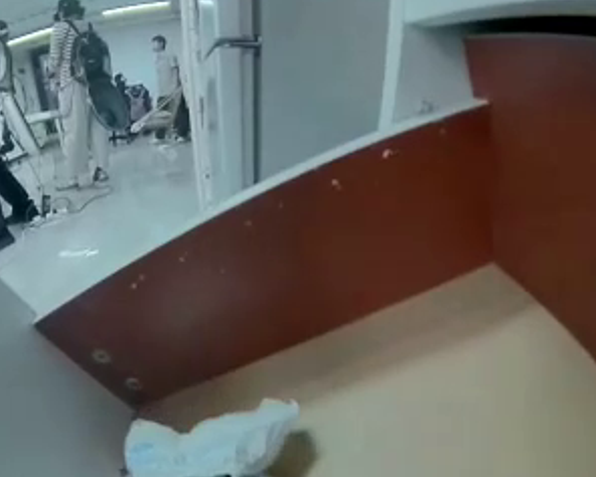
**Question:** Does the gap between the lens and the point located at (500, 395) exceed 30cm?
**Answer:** No

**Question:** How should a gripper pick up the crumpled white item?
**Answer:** Pinch a raised fold gently.

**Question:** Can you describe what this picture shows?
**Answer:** A crumpled white item lies on a tan surface edged by reddish-brown panels, with people standing in a bright room in the background.

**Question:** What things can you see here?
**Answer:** I can see a crumpled white item, a tan surface, reddish-brown panels, a grey door-like panel with a handle, people and a cable on the floor.

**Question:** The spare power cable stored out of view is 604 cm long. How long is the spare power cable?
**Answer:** The spare power cable is 604 cm long.

